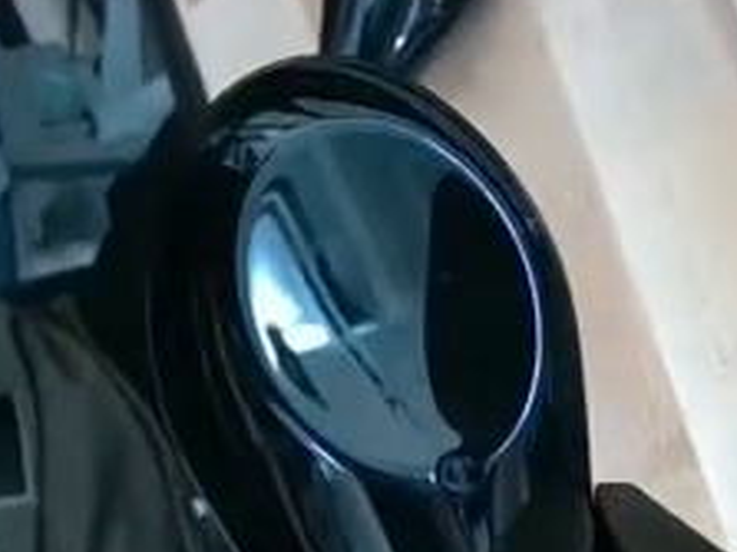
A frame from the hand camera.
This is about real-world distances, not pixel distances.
If I drew a straight line from the spot at pixel [622, 236] to the spot at pixel [385, 157], how long would it be? Reply in plain English. Answer: It's about 4.4 inches.
is the spot at pixel [735, 87] further away than 4.1 inches from cam Answer: yes
What is the distance between the camera and the spot at pixel [500, 282]? Reply in plain English. Answer: The camera is 4.7 inches from the spot at pixel [500, 282].
Say the depth of the spot at pixel [427, 494]. Reply in plain English. Answer: Approximately 4.9 inches.
Which of these two is further from the camera: the spot at pixel [385, 157], the spot at pixel [622, 236]? Reply in plain English. Answer: Farther: the spot at pixel [622, 236]
Estimate how far from the lens the spot at pixel [269, 394] is. Reply in plain English. Answer: Roughly 5.2 inches from the viewpoint.
